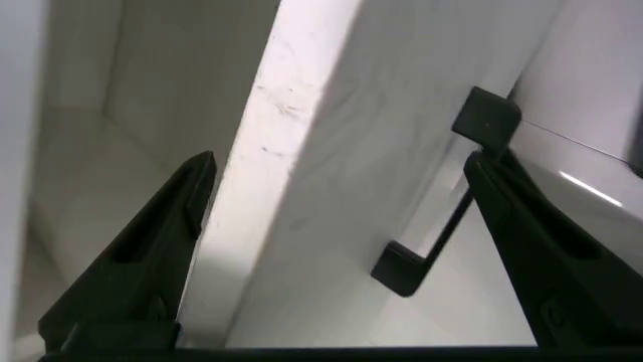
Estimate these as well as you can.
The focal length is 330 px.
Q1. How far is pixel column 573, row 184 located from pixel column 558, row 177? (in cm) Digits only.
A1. 1.4

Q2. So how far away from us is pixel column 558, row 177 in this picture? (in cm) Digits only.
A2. 32.4

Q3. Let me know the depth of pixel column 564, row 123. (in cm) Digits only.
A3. 31.6

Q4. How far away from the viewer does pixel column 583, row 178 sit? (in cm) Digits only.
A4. 31.6

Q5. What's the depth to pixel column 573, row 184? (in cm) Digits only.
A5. 31.9

